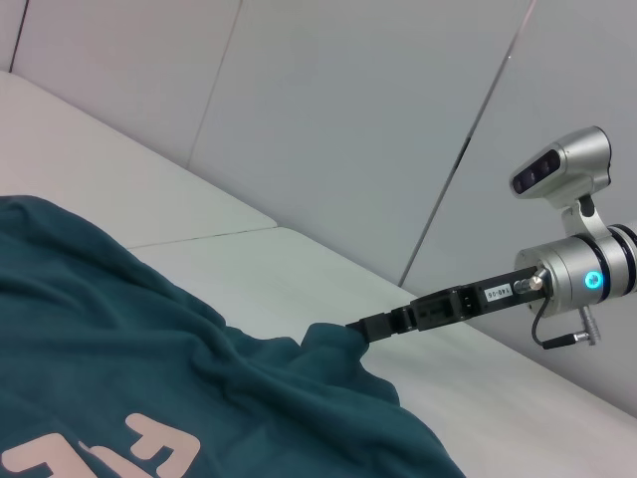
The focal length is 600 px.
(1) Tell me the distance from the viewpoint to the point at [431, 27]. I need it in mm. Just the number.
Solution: 771
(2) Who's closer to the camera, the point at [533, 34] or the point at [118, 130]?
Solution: point at [533, 34]
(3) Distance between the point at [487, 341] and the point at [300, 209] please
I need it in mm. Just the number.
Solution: 315
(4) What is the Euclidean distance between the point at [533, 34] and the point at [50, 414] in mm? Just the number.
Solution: 660
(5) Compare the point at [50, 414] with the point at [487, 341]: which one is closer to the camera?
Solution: point at [50, 414]
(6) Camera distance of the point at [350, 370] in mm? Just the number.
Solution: 462
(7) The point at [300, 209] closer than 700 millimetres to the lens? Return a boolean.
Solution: False
